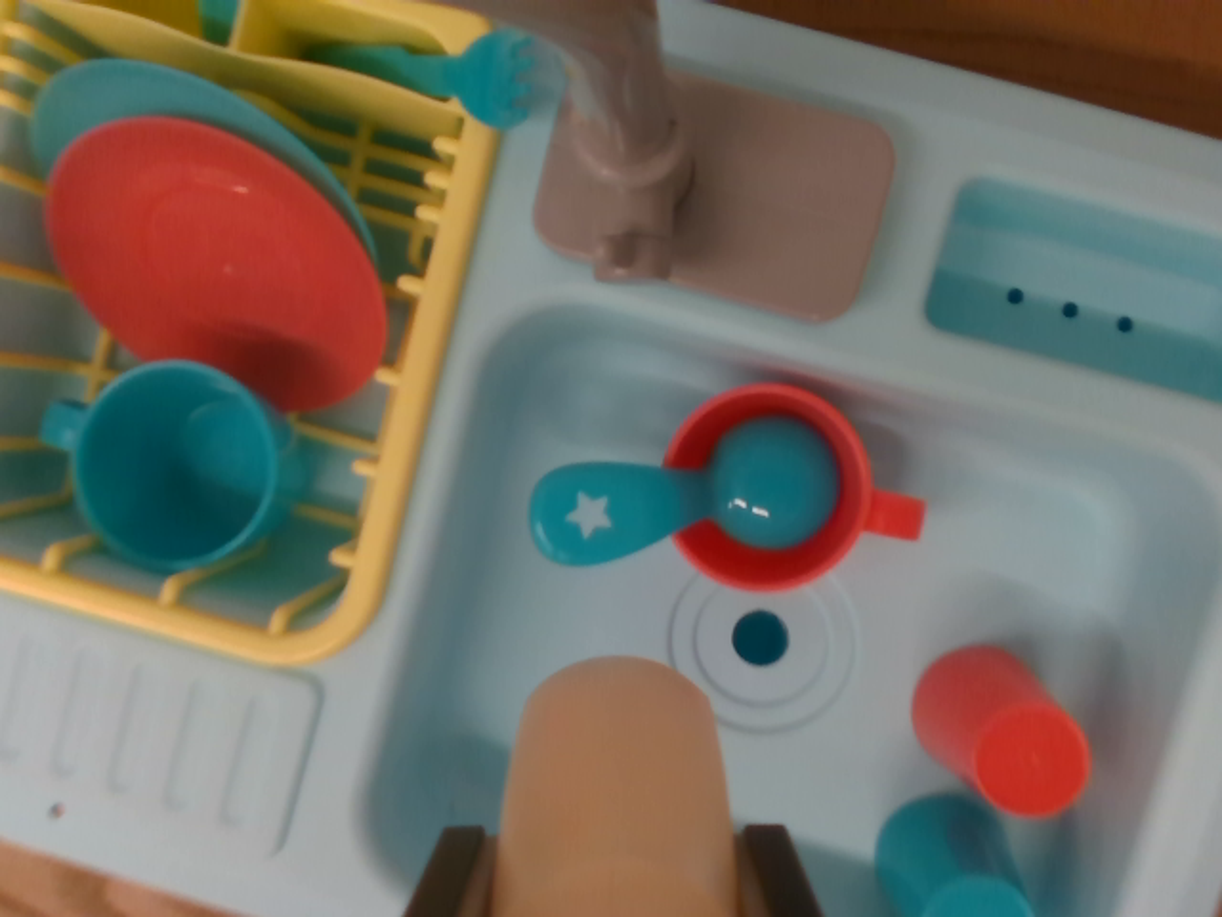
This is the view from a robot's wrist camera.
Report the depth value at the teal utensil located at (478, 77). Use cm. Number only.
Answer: 28.5
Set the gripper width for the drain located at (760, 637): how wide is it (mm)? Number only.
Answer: 17
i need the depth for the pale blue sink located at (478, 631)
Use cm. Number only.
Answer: 37.0
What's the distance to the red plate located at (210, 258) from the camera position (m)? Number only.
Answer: 0.340
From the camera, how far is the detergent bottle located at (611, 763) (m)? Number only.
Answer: 0.146
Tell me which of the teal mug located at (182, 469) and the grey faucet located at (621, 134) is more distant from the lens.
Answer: teal mug
